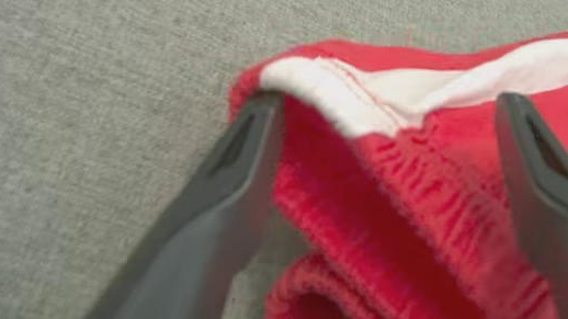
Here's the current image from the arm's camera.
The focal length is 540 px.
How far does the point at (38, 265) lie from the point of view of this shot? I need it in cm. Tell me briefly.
Measured from the camera, the point at (38, 265) is 10.8 cm away.
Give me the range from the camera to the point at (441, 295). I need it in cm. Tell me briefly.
Seen from the camera, the point at (441, 295) lies at a depth of 10.6 cm.
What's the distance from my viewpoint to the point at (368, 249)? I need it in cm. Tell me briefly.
Along the camera's viewing axis, the point at (368, 249) is 11.1 cm out.
